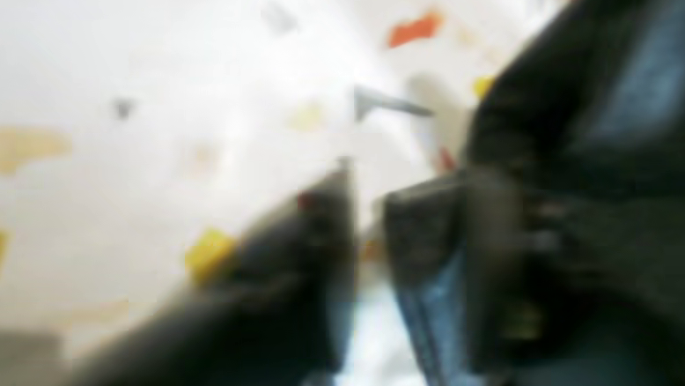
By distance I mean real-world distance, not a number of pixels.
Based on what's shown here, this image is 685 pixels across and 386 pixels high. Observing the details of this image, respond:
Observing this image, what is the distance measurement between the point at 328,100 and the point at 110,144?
0.132ft

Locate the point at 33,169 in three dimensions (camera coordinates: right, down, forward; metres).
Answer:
(-0.049, -0.003, 0.086)

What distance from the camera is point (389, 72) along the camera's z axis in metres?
0.108

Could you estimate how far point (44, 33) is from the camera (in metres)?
0.089

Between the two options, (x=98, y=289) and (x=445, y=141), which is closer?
(x=98, y=289)

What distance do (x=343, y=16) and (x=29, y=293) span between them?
0.077 m

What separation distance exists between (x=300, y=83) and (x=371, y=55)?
1.8 centimetres

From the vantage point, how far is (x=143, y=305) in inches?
3.46

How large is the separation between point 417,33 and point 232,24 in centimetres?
4.0

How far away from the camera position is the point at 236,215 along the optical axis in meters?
0.094

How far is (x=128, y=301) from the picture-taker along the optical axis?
0.087 m

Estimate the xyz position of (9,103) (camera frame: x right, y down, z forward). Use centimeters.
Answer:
(-5.2, -1.4, 8.6)

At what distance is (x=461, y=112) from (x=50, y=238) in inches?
3.25

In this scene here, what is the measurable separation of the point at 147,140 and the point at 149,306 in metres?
0.029

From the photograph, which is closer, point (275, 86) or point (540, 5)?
point (275, 86)

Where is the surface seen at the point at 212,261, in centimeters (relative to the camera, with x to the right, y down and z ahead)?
(-2.3, 1.3, 9.1)

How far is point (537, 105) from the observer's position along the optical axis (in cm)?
10.8

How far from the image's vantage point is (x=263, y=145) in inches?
3.85

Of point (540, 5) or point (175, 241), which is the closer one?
point (175, 241)

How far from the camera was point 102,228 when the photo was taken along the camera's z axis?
0.288 ft

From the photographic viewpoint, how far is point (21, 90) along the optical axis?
87 mm
